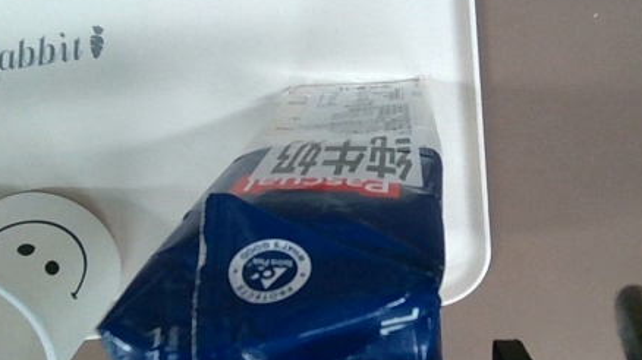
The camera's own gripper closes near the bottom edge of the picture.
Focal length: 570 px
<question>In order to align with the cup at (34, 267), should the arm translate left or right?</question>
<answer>Confirmed: left.</answer>
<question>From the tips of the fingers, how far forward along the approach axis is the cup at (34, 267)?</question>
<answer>The cup at (34, 267) is 10.3 centimetres ahead.</answer>
